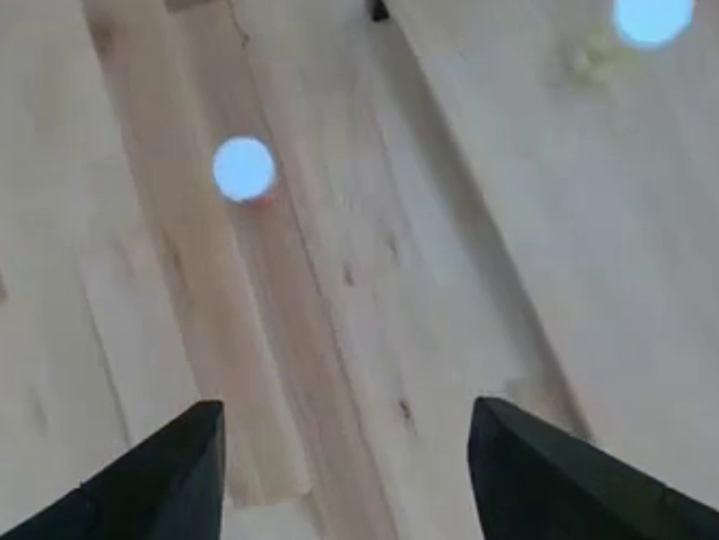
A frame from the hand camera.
please estimate depth for the spot at <18, 236>
No need to be exact.
about 366 millimetres
The spot at <540, 510> or the spot at <389, 340>, farther from camera?
the spot at <389, 340>
What is the distance between the camera and the spot at <121, 342>? No need to be exact.
about 366 millimetres
How long would a straight line from the spot at <653, 89> to the spot at <299, 184> be? No need to be exact.
about 168 millimetres
Can you tell how far the spot at <11, 24> is from the camera? No need to be exact.
about 368 millimetres
Distance from the spot at <11, 24> to the spot at <121, 342>? No need to be exact.
about 182 millimetres
If you measured straight from the spot at <389, 340> to the spot at <18, 236> with a ruler, what would you get? No need to be exact.
about 208 millimetres
